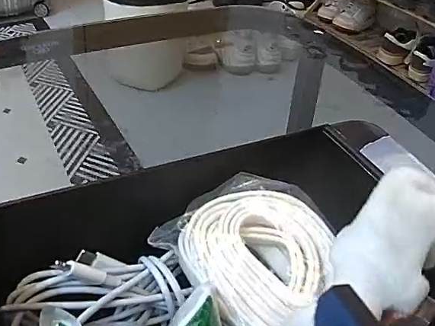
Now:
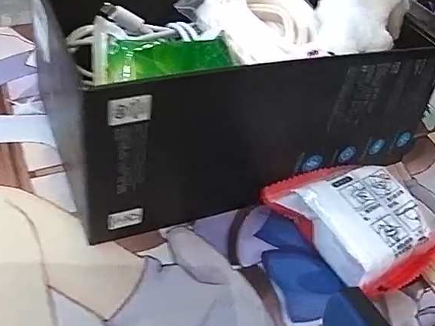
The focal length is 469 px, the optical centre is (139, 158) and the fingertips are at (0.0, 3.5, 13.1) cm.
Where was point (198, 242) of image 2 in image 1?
out of view
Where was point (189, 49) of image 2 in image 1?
out of view
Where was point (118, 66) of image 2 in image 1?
out of view
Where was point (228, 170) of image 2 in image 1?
out of view
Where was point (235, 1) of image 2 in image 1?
[227, 233]
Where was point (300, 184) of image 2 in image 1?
out of view
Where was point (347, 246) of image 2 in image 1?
out of view
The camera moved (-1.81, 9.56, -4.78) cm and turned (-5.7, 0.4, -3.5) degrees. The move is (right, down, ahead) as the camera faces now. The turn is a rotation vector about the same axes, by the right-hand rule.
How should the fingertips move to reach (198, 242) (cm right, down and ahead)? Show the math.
In image 1: out of view, so can't triangulate
Depth by eye ≈ 18.8 cm
Right of the camera = (x - centre x) * depth / focal length = (198 - 139) * 18.8 / 469 = 2.4 cm
Down from the camera = (y - centre y) * depth / focal length = (242 - 158) * 18.8 / 469 = 3.4 cm
From the fingertips = (right, down, depth) - fingertips = (2.4, 3.4, 18.8) - (0.0, 3.5, 13.1) = (2.4, -0.1, 5.7) cm
If I closed now, would that point be between the fingertips? no
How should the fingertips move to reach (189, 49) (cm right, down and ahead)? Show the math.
In image 1: out of view, so can't triangulate
Depth by eye ≈ 19.3 cm
Right of the camera = (x - centre x) * depth / focal length = (189 - 139) * 19.3 / 469 = 2.1 cm
Down from the camera = (y - centre y) * depth / focal length = (49 - 158) * 19.3 / 469 = -4.5 cm
From the fingertips = (right, down, depth) - fingertips = (2.1, -4.5, 19.3) - (0.0, 3.5, 13.1) = (2.1, -8.0, 6.2) cm
If I closed now, would that point be between the fingertips? no
